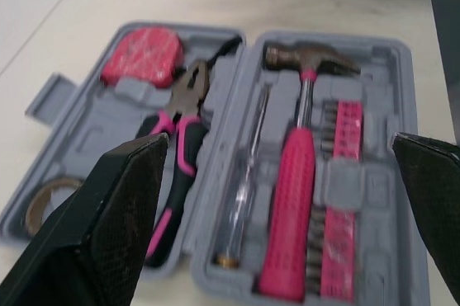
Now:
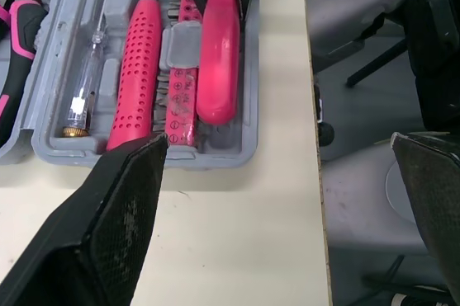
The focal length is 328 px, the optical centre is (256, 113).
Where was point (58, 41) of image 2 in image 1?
[219, 163]
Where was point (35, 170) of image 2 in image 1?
[182, 290]
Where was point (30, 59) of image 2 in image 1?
[192, 177]
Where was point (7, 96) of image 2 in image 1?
[170, 211]
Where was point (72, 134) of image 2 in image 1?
[226, 264]
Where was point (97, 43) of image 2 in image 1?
[251, 167]
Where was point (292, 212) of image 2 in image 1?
out of view
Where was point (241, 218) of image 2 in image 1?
out of view
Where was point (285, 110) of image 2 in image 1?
hidden
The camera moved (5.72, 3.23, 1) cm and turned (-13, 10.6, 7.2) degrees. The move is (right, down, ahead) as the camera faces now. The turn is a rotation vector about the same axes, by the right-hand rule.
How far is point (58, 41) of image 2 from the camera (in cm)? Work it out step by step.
Same point in image 1: (219, 163)
Lens distortion: small
Without the rotation = (219, 163) rotated by (13, -10.6, -7.2) degrees = (158, 97)
Shift in x = 158 - 58 = 100 px
Pixels from centre = 158 - 256 = -98 px
Depth = (focal length * move right - pixels from centre * move ahead) / shift = (328 * 5.72 - (-98) * 1) / 100 = (1876.16 - (-98)) / 100 = 1974.16 / 100 = 19.7 cm
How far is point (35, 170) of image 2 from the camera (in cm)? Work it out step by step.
Same point in image 1: (182, 290)
Lens distortion: small
Without the rotation = (182, 290) rotated by (13, -10.6, -7.2) degrees = (143, 220)
Shift in x = 143 - 35 = 108 px
Pixels from centre = 143 - 256 = -113 px
Depth = (focal length * move right - pixels from centre * move ahead) / shift = (328 * 5.72 - (-113) * 1) / 108 = (1876.16 - (-113)) / 108 = 1989.16 / 108 = 18.4 cm
